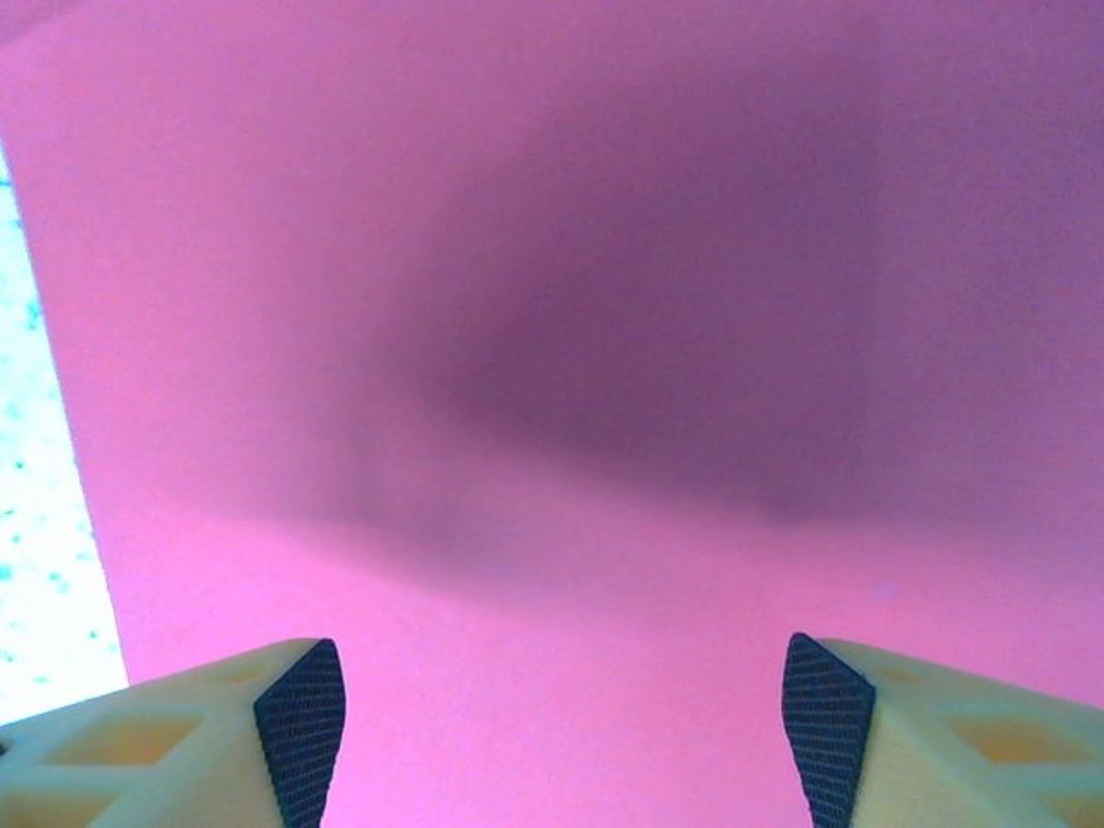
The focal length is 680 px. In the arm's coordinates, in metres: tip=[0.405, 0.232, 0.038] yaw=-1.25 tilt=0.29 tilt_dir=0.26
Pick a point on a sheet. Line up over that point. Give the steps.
Sheet: pixel (570, 311)
Spot straight below the gripper: (561, 591)
Offset right in the picture ≈ 0.002 m
Offset up in the picture ≈ 0.049 m
Picture right, in the arm's axes = (cos(yaw), sin(yaw)) = (cos(-1.25), sin(-1.25)) = (0.315, -0.949)
Picture up, in the arm's axes = (-sin(yaw), cos(yaw)) = (0.949, 0.315)
Move = offset right × picture right + offset up × picture up = 0.002 × (0.315, -0.949) + 0.049 × (0.949, 0.315) = (0.047, 0.014) m
New position = tip + move = (0.405, 0.232) + (0.047, 0.014) = (0.452, 0.246) m
Length of the move = √(0.047² + 0.014²) = 0.049 m
Lined up before moving (within 0.02 m)? 0.049 ≥ 0.02, so no
